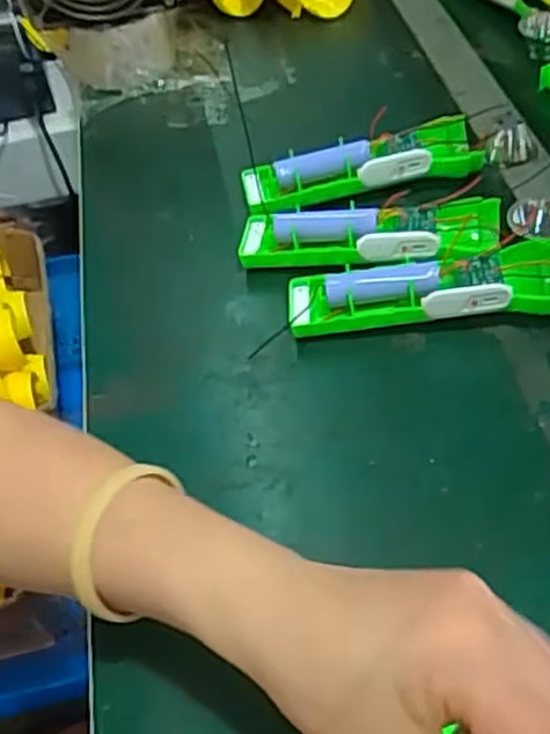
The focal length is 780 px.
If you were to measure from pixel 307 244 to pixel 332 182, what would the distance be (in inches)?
2.57

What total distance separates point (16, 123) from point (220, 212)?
56.9cm

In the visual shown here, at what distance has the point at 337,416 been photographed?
0.430 metres

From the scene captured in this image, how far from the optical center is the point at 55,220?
3.713 feet

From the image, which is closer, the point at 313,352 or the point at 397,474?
the point at 397,474

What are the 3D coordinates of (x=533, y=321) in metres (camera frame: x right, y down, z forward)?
(0.152, -0.026, 0.453)

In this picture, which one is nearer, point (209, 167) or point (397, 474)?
point (397, 474)

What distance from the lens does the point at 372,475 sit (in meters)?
0.398

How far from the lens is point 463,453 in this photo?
399mm

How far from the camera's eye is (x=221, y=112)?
654mm

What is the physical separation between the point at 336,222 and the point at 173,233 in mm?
135

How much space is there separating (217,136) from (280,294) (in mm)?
200

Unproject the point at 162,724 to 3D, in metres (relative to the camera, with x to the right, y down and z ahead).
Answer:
(-0.047, 0.151, 0.317)

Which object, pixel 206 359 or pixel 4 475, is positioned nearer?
pixel 4 475

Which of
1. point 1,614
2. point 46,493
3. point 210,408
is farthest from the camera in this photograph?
point 1,614

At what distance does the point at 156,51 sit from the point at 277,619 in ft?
1.891

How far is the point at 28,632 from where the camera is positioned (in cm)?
53.5

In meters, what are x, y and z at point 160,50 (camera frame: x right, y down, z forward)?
(-0.092, -0.258, 0.697)

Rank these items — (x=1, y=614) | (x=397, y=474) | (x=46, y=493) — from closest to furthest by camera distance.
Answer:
(x=46, y=493), (x=397, y=474), (x=1, y=614)

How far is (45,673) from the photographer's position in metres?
0.534

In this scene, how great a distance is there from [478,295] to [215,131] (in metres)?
0.296

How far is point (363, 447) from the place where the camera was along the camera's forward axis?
412 millimetres

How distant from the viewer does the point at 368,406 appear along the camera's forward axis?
432 millimetres
